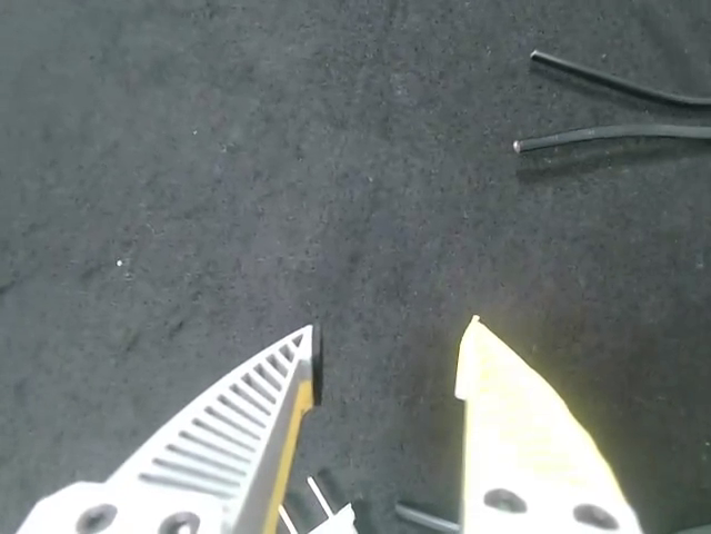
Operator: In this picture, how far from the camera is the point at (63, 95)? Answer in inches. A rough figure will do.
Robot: Its depth is about 9 in.
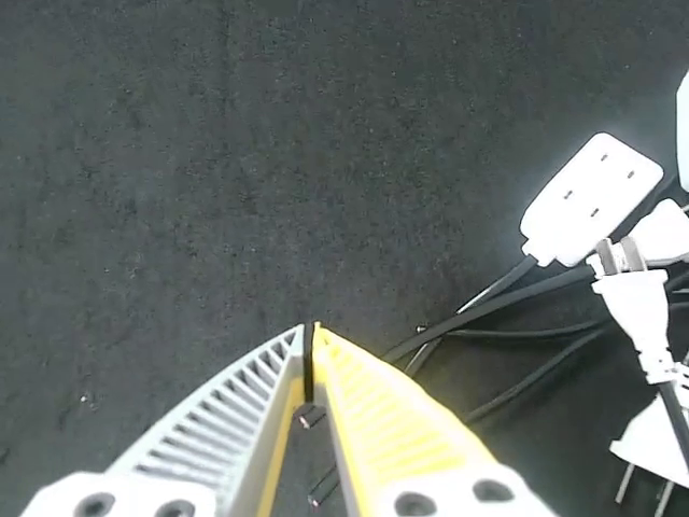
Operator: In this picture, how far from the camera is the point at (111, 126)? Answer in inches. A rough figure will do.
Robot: Its depth is about 10 in.
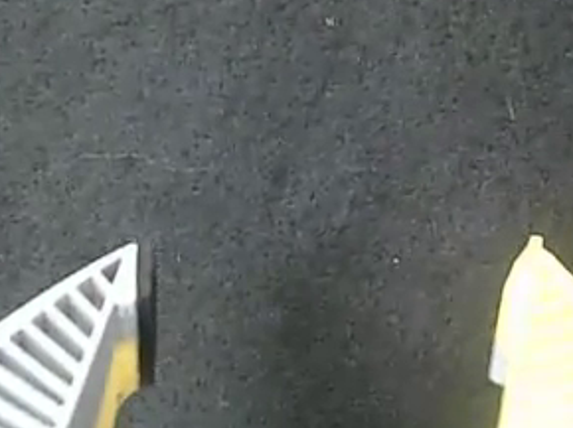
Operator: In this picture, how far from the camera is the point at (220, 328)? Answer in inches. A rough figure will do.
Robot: Its depth is about 7 in.
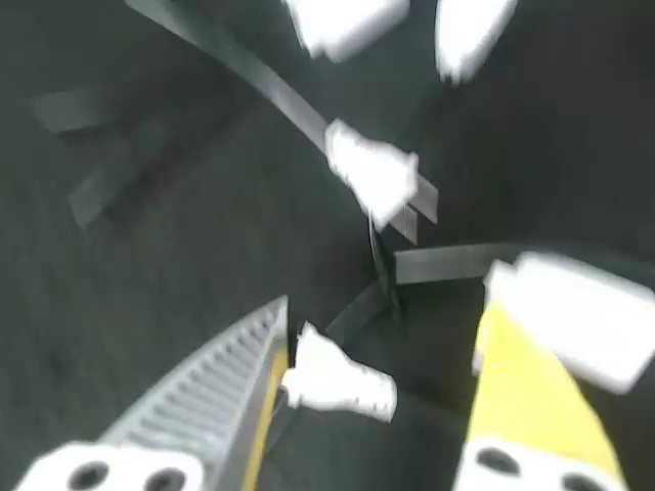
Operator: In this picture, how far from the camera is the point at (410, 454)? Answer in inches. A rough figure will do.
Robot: Its depth is about 7 in.
